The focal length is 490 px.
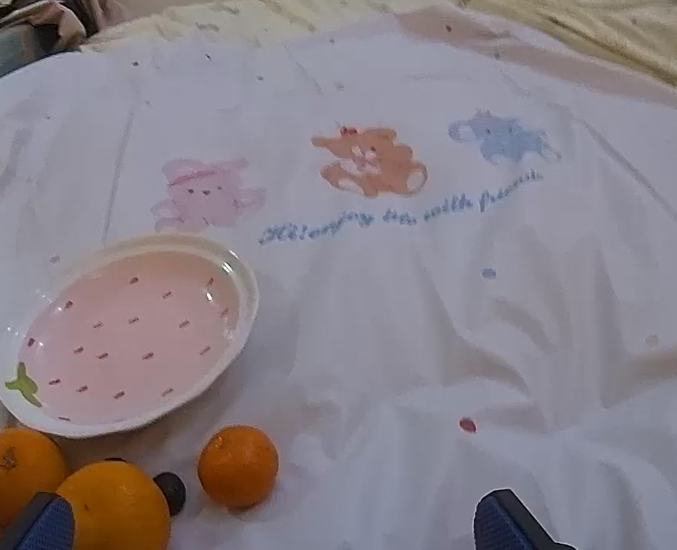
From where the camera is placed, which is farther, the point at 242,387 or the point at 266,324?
the point at 266,324

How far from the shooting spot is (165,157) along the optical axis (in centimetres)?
52.6

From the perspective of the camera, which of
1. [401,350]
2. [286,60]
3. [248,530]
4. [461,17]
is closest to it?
[248,530]

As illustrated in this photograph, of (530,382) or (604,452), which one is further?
(530,382)

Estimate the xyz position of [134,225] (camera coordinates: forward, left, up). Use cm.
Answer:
(43.2, 19.1, 5.2)

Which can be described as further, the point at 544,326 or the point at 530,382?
the point at 544,326

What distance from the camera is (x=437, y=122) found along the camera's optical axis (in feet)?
1.800

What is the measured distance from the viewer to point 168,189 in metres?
0.478

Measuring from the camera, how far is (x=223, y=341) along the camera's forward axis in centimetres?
31.5

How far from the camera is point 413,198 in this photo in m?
0.436

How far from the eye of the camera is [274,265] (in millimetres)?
372

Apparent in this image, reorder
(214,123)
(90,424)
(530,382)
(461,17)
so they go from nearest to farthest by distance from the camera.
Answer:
(90,424) < (530,382) < (214,123) < (461,17)

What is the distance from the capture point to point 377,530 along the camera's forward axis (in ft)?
0.670

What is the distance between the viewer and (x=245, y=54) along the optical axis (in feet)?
2.632

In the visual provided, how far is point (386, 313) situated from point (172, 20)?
974 millimetres

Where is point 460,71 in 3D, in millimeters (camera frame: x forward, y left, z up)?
(688, -192, 316)

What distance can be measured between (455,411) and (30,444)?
24.2cm

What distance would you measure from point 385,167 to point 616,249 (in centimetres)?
23.3

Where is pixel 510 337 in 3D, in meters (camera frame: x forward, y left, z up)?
(0.304, -0.114, -0.038)

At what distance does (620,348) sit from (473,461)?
0.141 metres

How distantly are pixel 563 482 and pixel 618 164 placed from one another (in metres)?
0.376

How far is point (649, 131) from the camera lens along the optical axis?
1.712 ft

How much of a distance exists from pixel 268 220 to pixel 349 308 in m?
0.130
